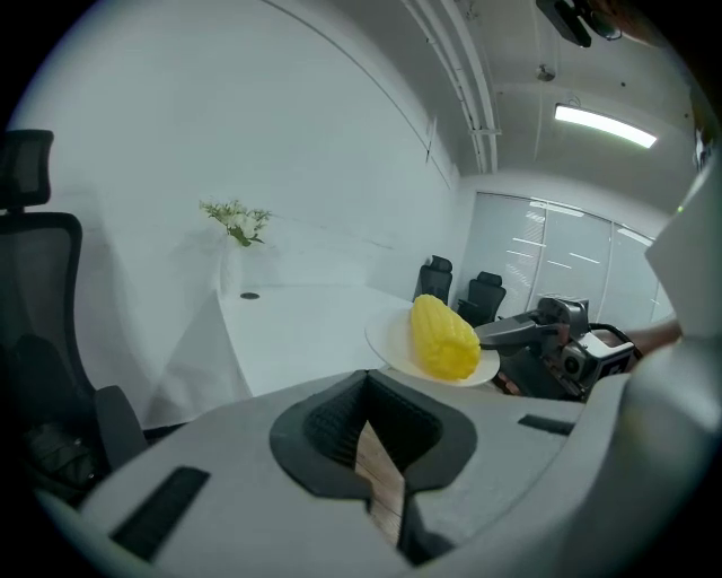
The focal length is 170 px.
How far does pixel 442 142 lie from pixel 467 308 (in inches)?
88.86

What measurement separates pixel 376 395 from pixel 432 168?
2.144m

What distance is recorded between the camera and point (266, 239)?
26.48 inches

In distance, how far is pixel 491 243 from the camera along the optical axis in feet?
7.355

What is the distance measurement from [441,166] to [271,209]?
2062 mm

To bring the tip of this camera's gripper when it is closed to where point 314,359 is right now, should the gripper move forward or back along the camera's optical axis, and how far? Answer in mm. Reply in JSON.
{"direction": "forward", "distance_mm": 220}

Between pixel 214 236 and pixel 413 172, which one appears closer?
pixel 214 236

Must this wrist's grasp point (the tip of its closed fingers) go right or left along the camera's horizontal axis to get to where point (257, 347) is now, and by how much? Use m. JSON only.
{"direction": "left", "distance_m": 0.232}

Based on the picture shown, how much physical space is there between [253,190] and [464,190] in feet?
9.926

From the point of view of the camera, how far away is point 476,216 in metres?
2.326

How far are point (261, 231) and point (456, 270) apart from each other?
9.093ft

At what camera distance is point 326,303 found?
2.277 feet

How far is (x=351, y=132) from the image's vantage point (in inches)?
30.40

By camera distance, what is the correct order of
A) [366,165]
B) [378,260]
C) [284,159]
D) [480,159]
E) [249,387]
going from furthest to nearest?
[480,159] → [378,260] → [366,165] → [284,159] → [249,387]

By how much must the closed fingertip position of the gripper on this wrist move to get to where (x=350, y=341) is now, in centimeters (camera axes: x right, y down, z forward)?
(-4.1, 8.3, 32.2)

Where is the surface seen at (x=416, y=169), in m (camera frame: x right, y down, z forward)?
(0.495, -1.098, 1.342)

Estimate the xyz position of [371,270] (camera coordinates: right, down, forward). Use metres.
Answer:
(0.066, -0.142, 1.281)

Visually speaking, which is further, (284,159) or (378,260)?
(378,260)

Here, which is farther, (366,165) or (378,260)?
(378,260)

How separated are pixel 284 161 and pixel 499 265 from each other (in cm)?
291.8

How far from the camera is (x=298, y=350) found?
1.140 ft

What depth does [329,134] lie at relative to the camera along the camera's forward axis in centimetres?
69.5

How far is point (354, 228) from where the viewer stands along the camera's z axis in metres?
1.031

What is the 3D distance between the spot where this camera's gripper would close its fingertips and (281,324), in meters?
0.406

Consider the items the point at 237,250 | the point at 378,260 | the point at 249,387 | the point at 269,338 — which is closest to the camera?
the point at 249,387

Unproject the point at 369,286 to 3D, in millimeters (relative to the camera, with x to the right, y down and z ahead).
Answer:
(50, -23, 1308)

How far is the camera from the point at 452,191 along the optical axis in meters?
2.170
